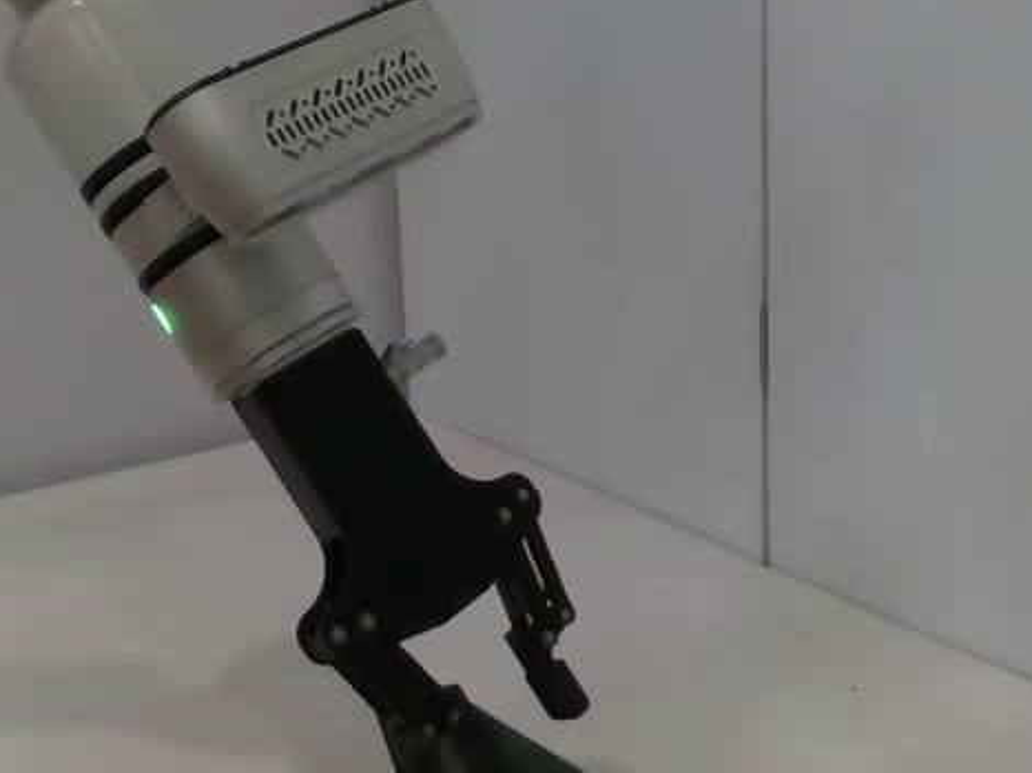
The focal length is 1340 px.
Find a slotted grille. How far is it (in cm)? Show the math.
Pixel: (388, 85)
Endpoints: (337, 77), (359, 128)
Span in pixels = sqrt((359 - 337)**2 + (128 - 77)**2) = 56 px
True span ~ 1.7 cm
Depth = focal length * true span / span in pixels = 1340 * 1.7 / 56 = 40.7 cm
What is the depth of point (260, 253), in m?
0.442
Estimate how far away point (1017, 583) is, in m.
0.644
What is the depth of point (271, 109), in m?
0.413
